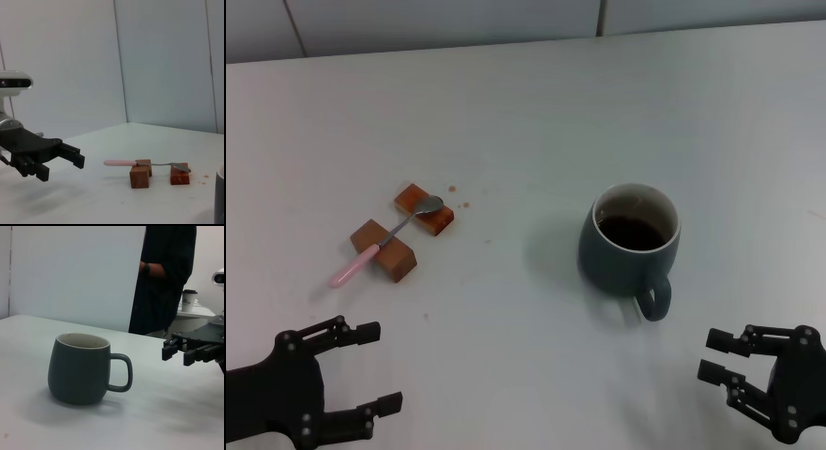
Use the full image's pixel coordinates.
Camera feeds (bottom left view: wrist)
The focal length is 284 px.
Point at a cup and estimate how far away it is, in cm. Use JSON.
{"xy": [79, 368], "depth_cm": 39.2}
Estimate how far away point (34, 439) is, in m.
0.327
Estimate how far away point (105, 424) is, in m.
0.369
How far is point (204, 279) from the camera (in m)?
1.903
